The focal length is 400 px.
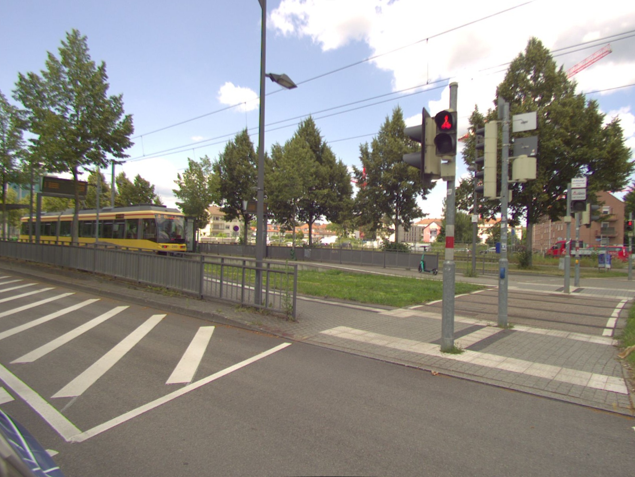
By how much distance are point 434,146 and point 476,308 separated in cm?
517

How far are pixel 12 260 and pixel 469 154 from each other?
88.4 ft

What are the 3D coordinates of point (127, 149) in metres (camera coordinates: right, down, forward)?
(-7.34, -3.36, 15.65)

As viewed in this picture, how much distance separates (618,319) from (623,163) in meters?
19.2

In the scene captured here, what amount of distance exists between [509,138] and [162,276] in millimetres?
8105

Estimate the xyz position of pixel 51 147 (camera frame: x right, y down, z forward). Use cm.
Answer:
(-894, -298, 1371)

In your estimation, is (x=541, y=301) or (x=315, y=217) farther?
(x=315, y=217)

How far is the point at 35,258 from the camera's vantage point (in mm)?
16177

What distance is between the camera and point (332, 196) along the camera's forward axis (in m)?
35.4

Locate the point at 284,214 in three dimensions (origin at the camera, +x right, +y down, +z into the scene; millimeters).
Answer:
(-3347, -2404, 40491)

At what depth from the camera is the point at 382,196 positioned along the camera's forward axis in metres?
33.7

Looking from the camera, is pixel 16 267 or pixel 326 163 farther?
pixel 326 163

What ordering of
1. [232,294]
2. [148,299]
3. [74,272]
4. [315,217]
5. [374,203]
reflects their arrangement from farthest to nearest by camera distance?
1. [315,217]
2. [374,203]
3. [74,272]
4. [232,294]
5. [148,299]

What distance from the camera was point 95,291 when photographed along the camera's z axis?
10469 mm

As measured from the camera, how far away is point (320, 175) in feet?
114

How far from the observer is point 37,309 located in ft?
27.4

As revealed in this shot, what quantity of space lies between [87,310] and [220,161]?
3685cm

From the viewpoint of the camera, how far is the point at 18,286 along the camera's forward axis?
39.8ft

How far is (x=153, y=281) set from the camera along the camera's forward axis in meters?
10.0

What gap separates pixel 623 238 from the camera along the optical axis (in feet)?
224

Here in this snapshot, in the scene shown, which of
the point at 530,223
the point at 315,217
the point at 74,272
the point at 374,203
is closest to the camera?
the point at 74,272

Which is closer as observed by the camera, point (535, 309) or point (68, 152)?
point (535, 309)

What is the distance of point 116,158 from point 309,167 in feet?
35.5
